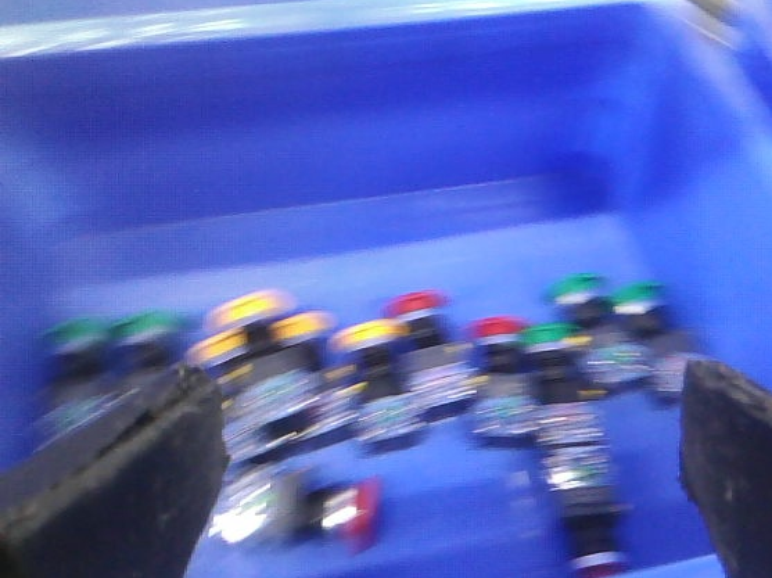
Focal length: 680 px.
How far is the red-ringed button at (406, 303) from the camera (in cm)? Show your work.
Real size: about 3.8 cm
Opposite edges: (386, 308), (443, 296)
Size in pixels = sqrt((443 - 386)^2 + (308 - 296)^2) = 58 px
Depth = focal length * real size / size in pixels = 680 * 3.8 / 58 = 44.6 cm
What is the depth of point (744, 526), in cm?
9.4
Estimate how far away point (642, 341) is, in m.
0.430
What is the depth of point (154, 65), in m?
0.369
